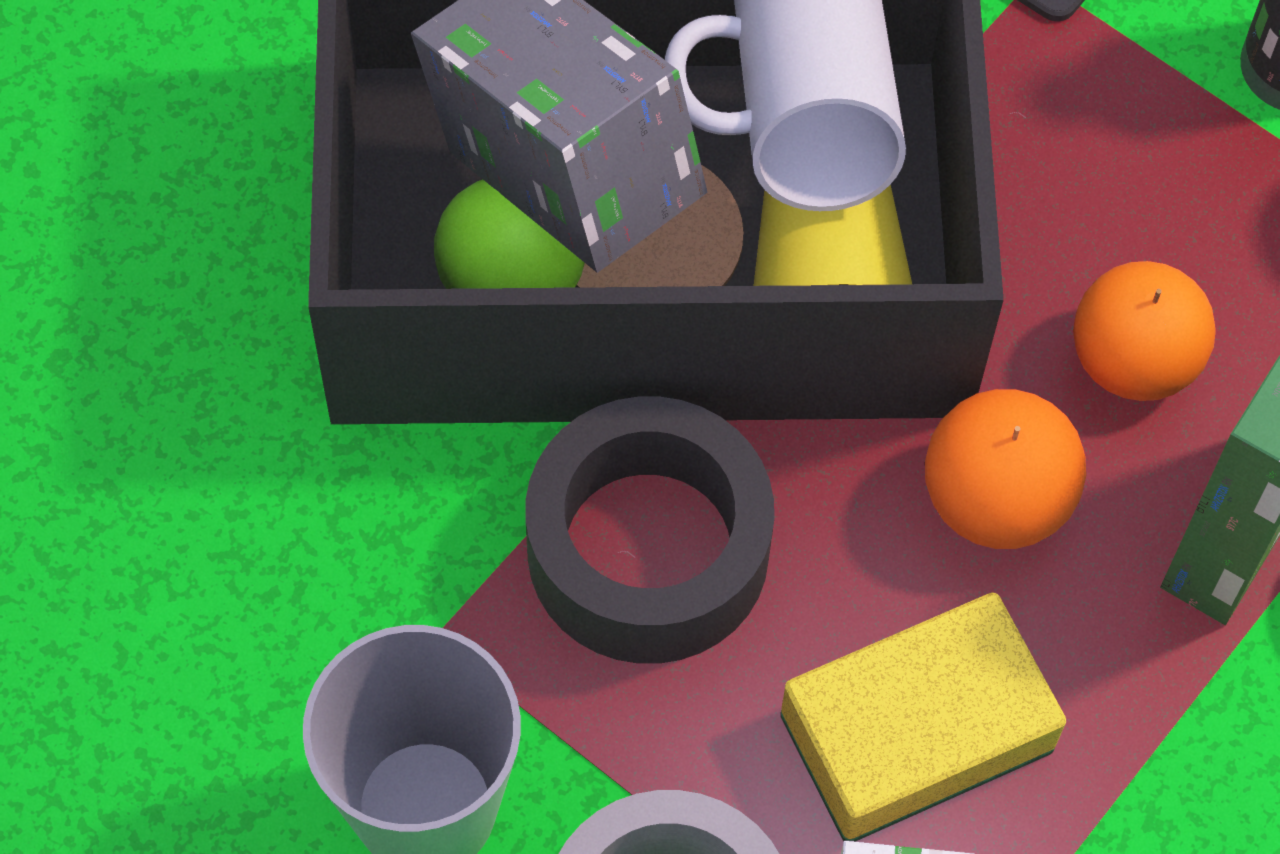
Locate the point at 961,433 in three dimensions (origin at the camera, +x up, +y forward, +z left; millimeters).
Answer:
(-3, 1328, -143)

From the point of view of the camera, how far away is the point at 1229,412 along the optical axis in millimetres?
1401

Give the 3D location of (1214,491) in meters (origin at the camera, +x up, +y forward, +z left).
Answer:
(-0.027, 1.258, -0.242)

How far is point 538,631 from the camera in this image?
1.350 m

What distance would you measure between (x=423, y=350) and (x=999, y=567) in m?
0.282

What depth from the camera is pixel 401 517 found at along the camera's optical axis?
137.5 centimetres

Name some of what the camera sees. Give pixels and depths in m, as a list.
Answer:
- cup (414, 739): 1.319 m
- sponge (921, 717): 1.293 m

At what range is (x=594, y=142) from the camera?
1.273 m

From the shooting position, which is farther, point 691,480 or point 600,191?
point 691,480

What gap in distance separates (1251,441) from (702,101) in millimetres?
375

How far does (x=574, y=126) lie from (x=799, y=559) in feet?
0.769

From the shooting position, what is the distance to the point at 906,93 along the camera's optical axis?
4.820ft

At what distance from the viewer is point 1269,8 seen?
142.4cm

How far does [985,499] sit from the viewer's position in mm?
1320

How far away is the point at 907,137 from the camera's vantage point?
4.785 ft

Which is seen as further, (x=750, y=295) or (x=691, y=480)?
(x=691, y=480)

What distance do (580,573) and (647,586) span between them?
0.191 ft
